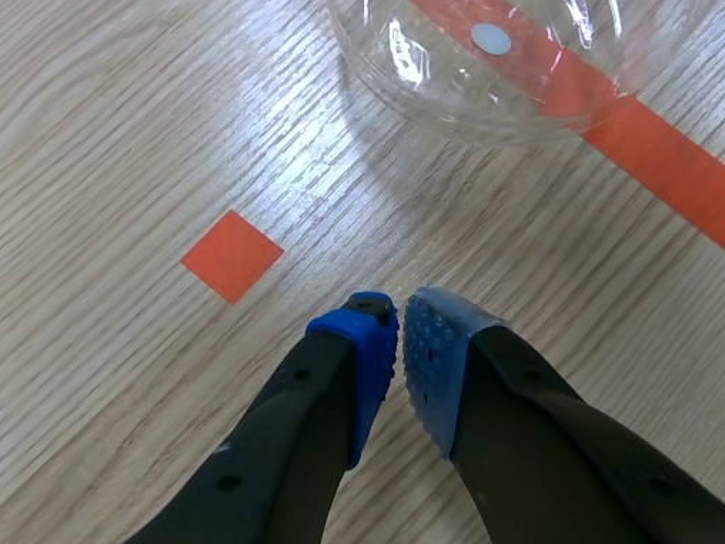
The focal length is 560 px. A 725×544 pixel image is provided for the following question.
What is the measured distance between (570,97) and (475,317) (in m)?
0.087

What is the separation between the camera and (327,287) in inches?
5.76

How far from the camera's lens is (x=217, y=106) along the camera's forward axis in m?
0.162

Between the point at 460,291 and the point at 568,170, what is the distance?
4.6 cm

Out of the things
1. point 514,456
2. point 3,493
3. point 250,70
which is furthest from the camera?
point 250,70

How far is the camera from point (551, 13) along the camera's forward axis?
6.56 inches

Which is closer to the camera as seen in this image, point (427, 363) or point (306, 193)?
point (427, 363)

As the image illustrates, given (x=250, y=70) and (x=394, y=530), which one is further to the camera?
(x=250, y=70)

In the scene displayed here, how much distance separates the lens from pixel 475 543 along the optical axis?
0.421ft

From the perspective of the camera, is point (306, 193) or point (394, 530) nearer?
point (394, 530)

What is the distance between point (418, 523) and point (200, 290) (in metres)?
0.080

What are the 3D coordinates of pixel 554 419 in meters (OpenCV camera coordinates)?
(0.026, 0.020, 0.075)

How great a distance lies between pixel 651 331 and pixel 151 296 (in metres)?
0.129

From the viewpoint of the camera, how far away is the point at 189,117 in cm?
16.1

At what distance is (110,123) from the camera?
0.162 metres

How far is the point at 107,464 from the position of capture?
0.136 metres

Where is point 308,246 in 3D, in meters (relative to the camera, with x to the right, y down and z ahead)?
(-0.014, -0.007, 0.150)

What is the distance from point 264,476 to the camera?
0.065m

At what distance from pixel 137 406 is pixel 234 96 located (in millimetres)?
90

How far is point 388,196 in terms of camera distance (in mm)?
153

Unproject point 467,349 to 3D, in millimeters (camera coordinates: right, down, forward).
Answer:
(18, 13, 98)

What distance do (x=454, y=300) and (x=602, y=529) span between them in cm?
6.1

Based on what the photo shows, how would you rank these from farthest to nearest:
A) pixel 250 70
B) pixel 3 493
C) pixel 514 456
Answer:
1. pixel 250 70
2. pixel 3 493
3. pixel 514 456
